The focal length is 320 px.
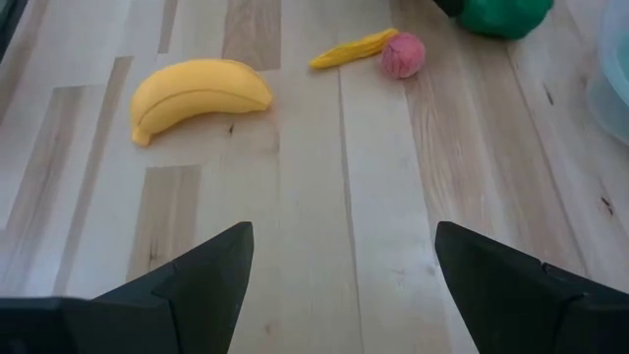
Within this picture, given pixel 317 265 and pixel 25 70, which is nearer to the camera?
pixel 317 265

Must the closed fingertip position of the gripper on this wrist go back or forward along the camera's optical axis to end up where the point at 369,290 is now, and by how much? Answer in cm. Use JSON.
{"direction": "forward", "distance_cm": 6.4}

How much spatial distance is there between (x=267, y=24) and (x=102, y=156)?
15.7 centimetres

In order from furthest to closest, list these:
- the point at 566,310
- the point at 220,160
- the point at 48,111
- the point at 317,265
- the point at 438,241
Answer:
the point at 48,111
the point at 220,160
the point at 317,265
the point at 438,241
the point at 566,310

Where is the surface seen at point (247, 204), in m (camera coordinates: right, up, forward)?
(-0.042, -0.015, 0.198)

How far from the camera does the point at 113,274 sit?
18.7 cm

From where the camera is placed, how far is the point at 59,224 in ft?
0.659

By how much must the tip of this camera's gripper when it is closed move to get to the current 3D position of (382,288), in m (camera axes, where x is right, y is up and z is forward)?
(0.026, -0.041, 0.064)

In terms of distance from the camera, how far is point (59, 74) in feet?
0.820

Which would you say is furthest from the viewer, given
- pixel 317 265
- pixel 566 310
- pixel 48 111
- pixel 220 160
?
pixel 48 111

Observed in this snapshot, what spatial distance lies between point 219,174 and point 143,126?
0.194ft

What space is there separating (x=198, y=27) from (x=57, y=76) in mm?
116

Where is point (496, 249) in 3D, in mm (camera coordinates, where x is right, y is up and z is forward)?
(47, -18, 82)

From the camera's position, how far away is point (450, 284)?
9.7cm

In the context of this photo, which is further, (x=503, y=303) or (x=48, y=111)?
(x=48, y=111)

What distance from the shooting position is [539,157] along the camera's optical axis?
19.6 cm

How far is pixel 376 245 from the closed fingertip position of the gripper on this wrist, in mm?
80

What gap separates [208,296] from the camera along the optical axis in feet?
0.237

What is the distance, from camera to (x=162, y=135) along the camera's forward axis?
8.69 inches

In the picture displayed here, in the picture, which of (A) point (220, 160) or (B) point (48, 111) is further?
(B) point (48, 111)

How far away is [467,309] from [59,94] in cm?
30.0

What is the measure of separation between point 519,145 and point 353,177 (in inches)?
4.20

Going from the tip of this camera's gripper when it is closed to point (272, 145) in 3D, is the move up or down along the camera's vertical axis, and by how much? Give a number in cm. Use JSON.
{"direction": "up", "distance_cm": 4.1}

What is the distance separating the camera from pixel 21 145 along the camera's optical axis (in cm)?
22.7

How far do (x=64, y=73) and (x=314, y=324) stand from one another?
0.268m

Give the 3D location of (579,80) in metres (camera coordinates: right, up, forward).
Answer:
(0.179, 0.067, 0.215)

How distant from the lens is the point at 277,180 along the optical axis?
202mm
